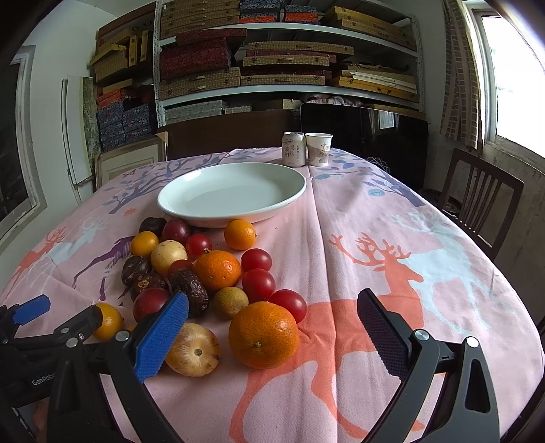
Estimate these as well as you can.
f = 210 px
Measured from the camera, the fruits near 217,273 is 171 mm away.
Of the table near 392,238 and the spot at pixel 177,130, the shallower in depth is the table near 392,238.
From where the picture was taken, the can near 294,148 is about 506 mm away.
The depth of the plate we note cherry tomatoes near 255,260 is 200 mm.
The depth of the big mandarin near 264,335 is 114 mm.
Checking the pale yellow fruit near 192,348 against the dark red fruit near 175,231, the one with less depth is the pale yellow fruit.
